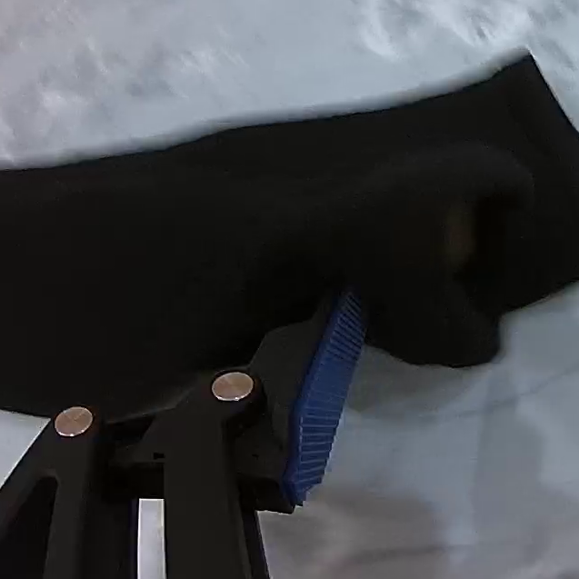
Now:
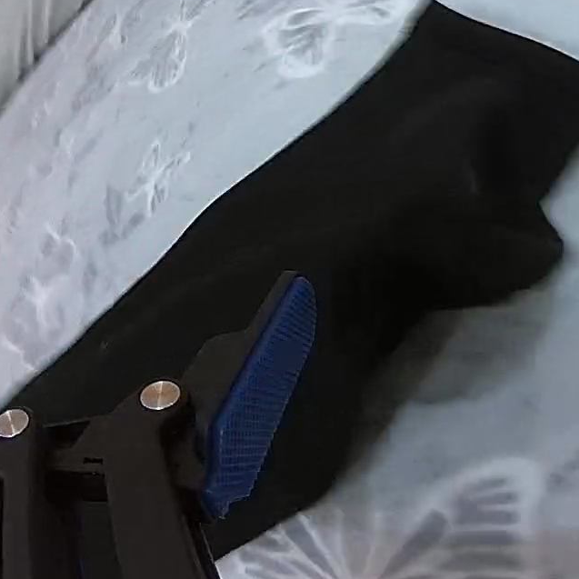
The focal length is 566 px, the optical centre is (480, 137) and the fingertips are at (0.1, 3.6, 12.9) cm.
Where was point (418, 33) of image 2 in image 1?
[497, 79]
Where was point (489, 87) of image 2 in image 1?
[514, 171]
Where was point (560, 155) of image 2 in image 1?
[551, 278]
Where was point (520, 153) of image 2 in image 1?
[512, 254]
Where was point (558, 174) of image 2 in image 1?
[538, 294]
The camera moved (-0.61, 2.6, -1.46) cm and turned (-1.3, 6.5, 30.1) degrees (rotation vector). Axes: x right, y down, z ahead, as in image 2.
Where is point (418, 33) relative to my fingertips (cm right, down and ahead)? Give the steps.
In image 1: (497, 79)
Lens distortion: small
Without the rotation = (497, 79) rotated by (1.3, -6.5, -30.1) degrees = (401, 82)
Disparity in y = 82 − 33 = 49 px
Pixels from centre = 82 − 137 = -55 px
Depth = (focal length × move down − pixels from centre × move ahead) / disparity = (566 × 2.6 − (-55) × (-1.46)) / 49 = (1471.6 − 80.3) / 49 = 1391.3 / 49 = 28.4 cm
Right of the camera = (x − centre x) × depth / focal length = (418 − 480) × 28.4 / 566 = -3.1 cm
Down from the camera = (y − centre y) × depth / focal length = (33 − 137) × 28.4 / 566 = -5.2 cm
From the fingertips = (right, down, depth) − fingertips = (-3.1, -5.2, 28.4) − (0.1, 3.6, 12.9) = (-3.2, -8.8, 15.5) cm
Between the fingers? no
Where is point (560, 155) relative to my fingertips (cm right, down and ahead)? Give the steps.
In image 1: (551, 278)
Lens distortion: small
Without the rotation = (551, 278) rotated by (1.3, -6.5, -30.1) degrees = (546, 226)
Disparity in y = 226 − 155 = 71 px
Pixels from centre = 226 − 137 = 89 px
Depth = (focal length × move down − pixels from centre × move ahead) / disparity = (566 × 2.6 − 89 × (-1.46)) / 71 = (1471.6 − (-129.94)) / 71 = 1601.54 / 71 = 22.6 cm
Right of the camera = (x − centre x) × depth / focal length = (560 − 480) × 22.6 / 566 = 3.2 cm
Down from the camera = (y − centre y) × depth / focal length = (155 − 137) × 22.6 / 566 = 0.7 cm
From the fingertips = (right, down, depth) − fingertips = (3.2, 0.7, 22.6) − (0.1, 3.6, 12.9) = (3.1, -2.9, 9.7) cm
Between the fingers? no
